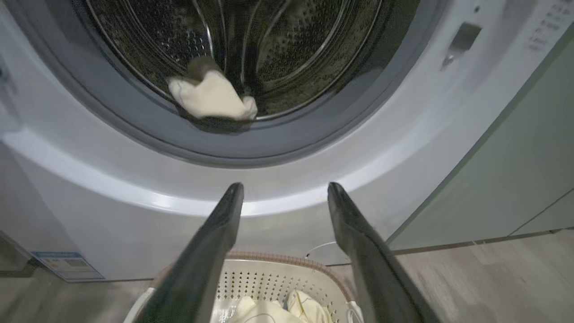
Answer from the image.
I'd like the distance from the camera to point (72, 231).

28.6 centimeters

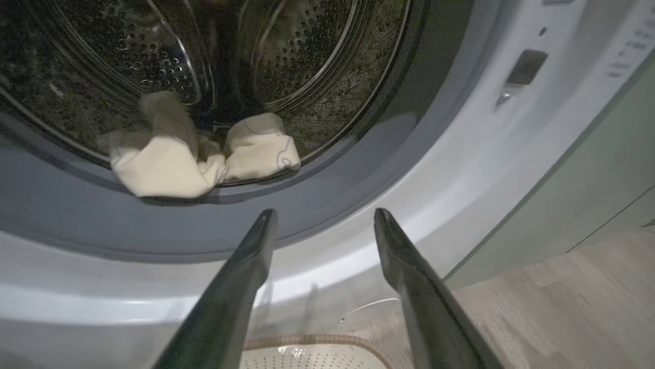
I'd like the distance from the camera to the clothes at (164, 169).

22.8 centimeters

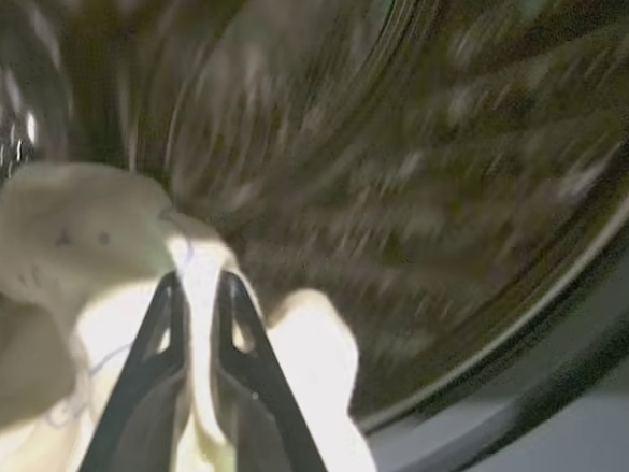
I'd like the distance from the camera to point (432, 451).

18.2 centimeters

